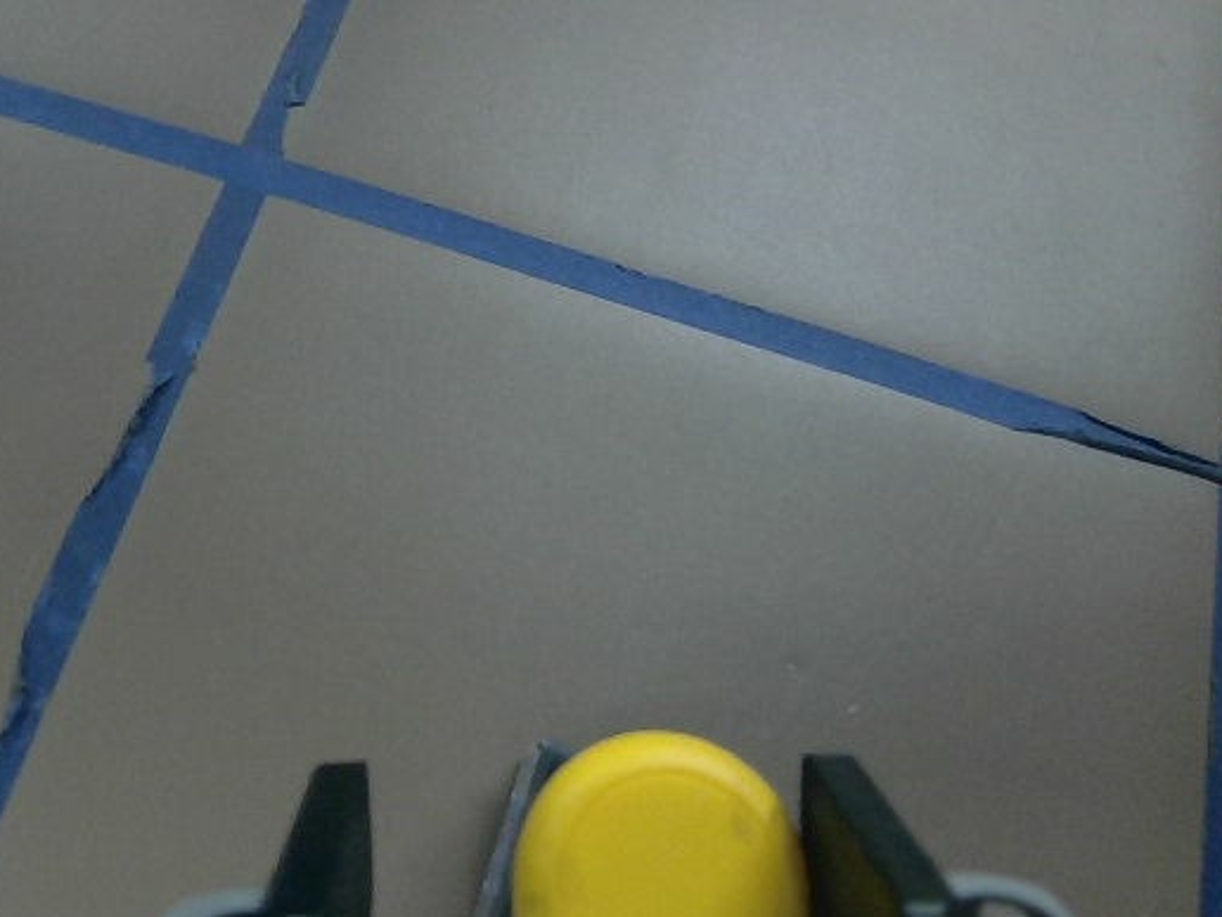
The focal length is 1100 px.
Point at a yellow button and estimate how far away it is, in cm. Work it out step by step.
Position in the image: (661, 868)
Opposite edges: (517, 858), (801, 858)
Span in pixels = 801 − 517 = 284 px
Actual span ≈ 3.7 cm
Distance = focal length × actual span / span in pixels = 1100 × 3.7 / 284 = 14.3 cm
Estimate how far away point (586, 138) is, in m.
0.266
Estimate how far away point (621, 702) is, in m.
0.221
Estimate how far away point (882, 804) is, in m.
0.137
